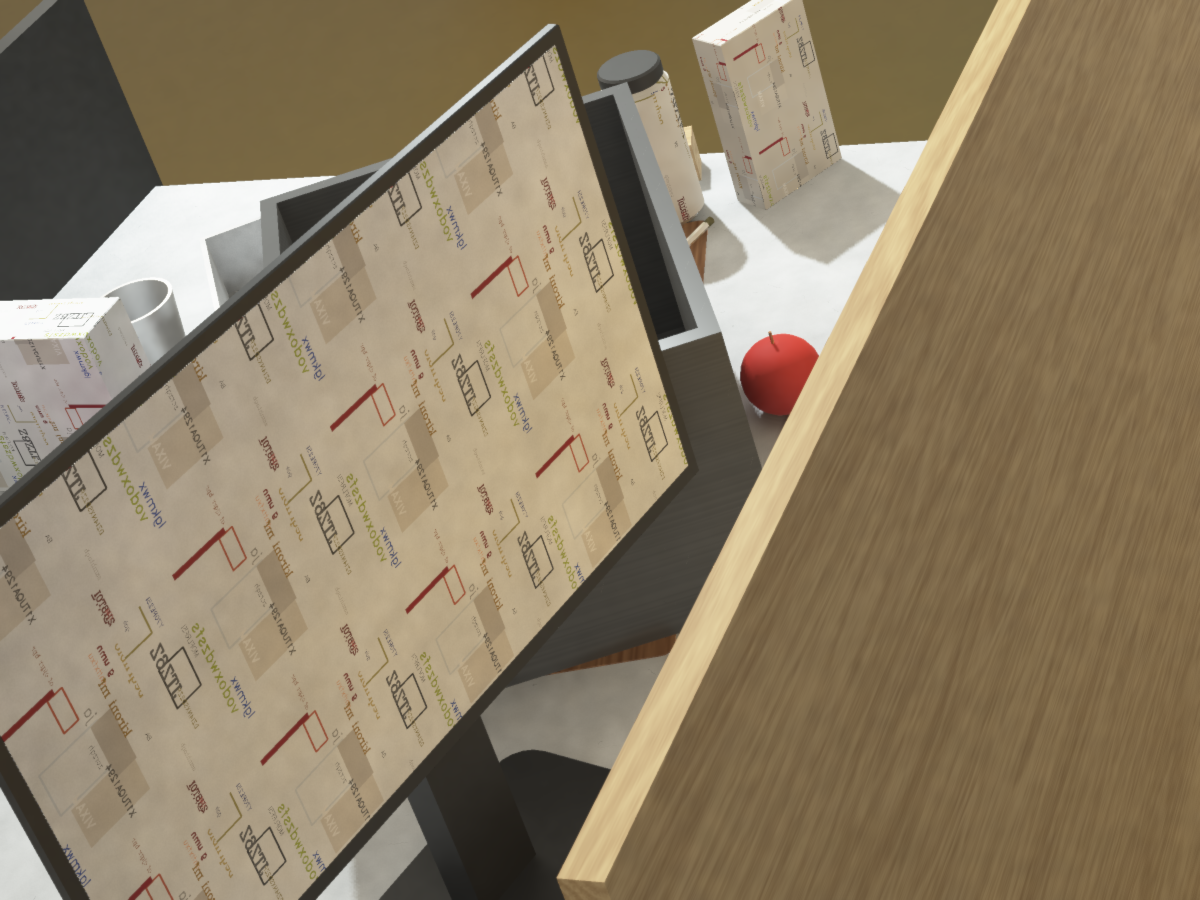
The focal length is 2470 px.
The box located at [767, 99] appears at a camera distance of 2.1 m.
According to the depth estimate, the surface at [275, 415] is 1.3 m from the camera.
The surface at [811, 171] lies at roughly 2.2 m from the camera.
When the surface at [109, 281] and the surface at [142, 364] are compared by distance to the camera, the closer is the surface at [142, 364].
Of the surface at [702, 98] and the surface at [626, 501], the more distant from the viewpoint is the surface at [702, 98].
